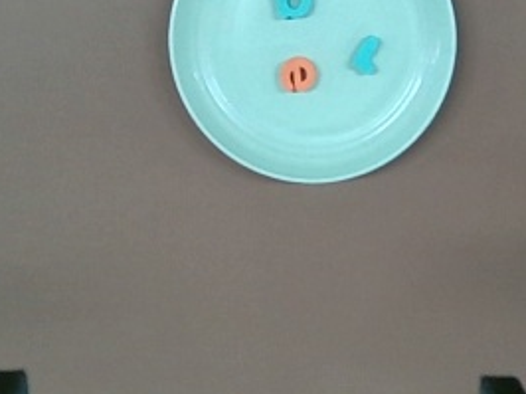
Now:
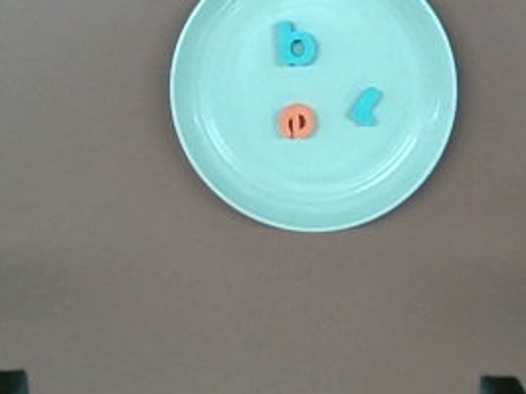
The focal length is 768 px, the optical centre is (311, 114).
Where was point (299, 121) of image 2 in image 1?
[300, 74]
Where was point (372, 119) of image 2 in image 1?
[373, 68]
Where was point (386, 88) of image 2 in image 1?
[385, 35]
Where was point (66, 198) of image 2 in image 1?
[73, 167]
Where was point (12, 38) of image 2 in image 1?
[9, 10]
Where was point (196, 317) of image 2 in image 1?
[211, 276]
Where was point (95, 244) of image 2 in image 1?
[106, 210]
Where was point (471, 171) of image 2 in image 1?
[475, 113]
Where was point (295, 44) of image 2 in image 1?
out of view
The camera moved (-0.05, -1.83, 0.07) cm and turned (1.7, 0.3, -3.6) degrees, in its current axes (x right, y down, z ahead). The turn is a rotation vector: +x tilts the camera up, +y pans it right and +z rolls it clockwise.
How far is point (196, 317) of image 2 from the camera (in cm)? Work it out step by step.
Match in image 1: (211, 276)
Lens distortion: small
Corrected for the turn = (211, 276) rotated by (-1.7, -0.3, 3.6) degrees = (195, 293)
Disparity in y = 293 - 317 = -24 px
Pixels from centre = 293 - 114 = 179 px
Depth = (focal length · move down - pixels from centre · move ahead) / disparity = (768 · (-1.83) - 179 · 0.07) / (-24) = (-1405.44 - 12.53) / (-24) = -1417.97 / (-24) = 59.1 cm
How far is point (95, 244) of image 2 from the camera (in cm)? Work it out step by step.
Match in image 1: (106, 210)
Lens distortion: small
Corrected for the turn = (106, 210) rotated by (-1.7, -0.3, 3.6) degrees = (95, 220)
Disparity in y = 220 - 244 = -24 px
Pixels from centre = 220 - 114 = 106 px
Depth = (focal length · move down - pixels from centre · move ahead) / disparity = (768 · (-1.83) - 106 · 0.07) / (-24) = (-1405.44 - 7.42) / (-24) = -1412.86 / (-24) = 58.9 cm
